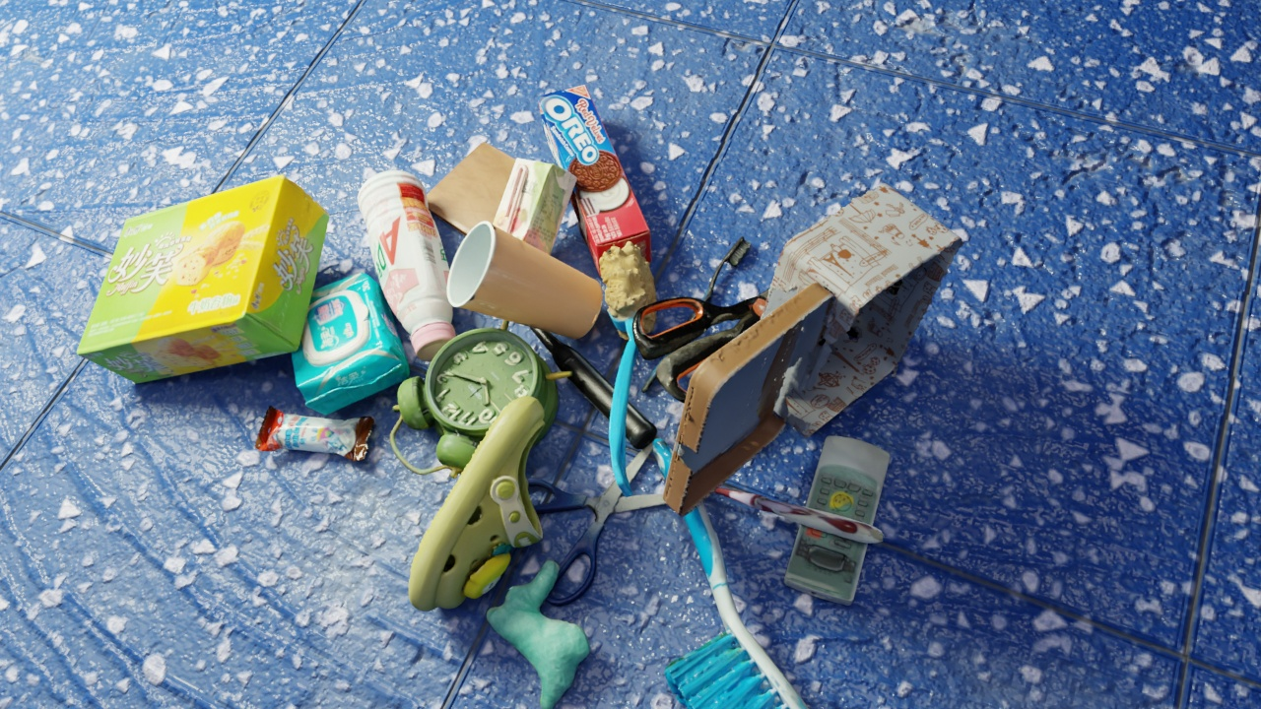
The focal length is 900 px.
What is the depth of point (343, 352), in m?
0.811
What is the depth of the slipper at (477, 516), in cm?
71.8
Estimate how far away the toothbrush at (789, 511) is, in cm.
73.2
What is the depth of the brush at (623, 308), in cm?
77.7
